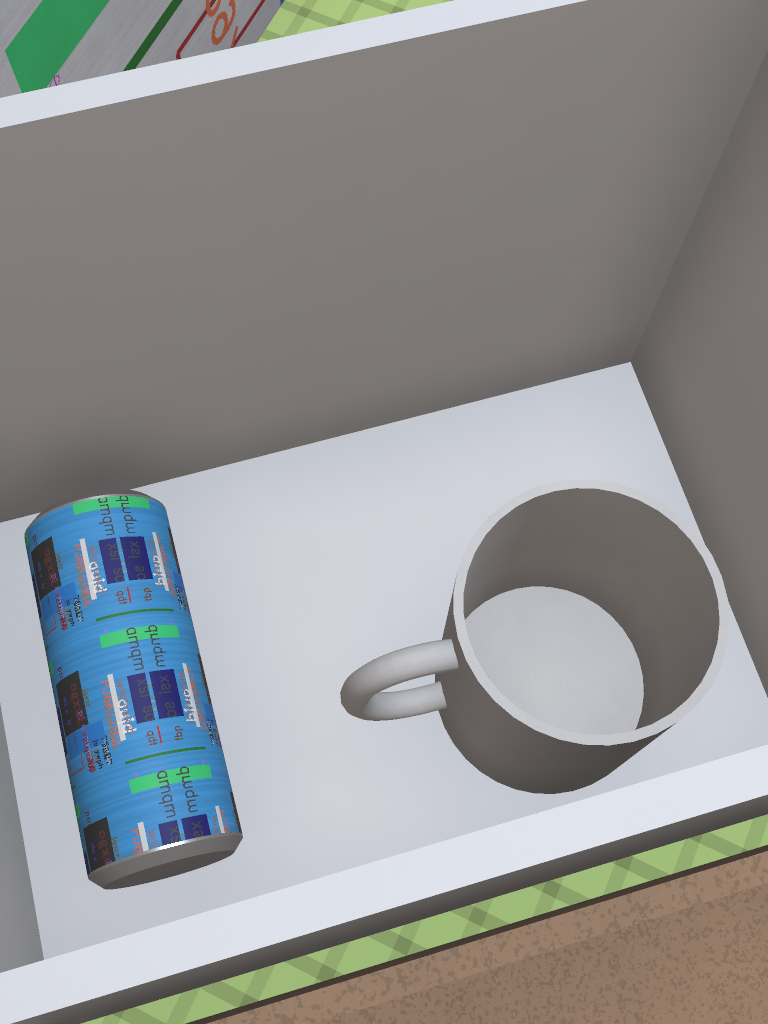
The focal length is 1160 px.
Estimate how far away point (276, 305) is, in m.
0.38
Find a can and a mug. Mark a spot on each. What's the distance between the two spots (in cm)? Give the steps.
Can: at (129, 690), depth ≈ 38.9 cm
Mug: at (564, 638), depth ≈ 44.8 cm
Offset in the image plane ≈ 15.6 cm
Depth offset = 44.8 - 38.9 = 5.9 cm
Total distance = sqrt(offset in the image plane^2 + depth offset^2) = sqrt(15.6^2 + 5.9^2) = 16.7 cm
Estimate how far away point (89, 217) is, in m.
0.31
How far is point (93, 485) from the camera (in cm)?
45.9
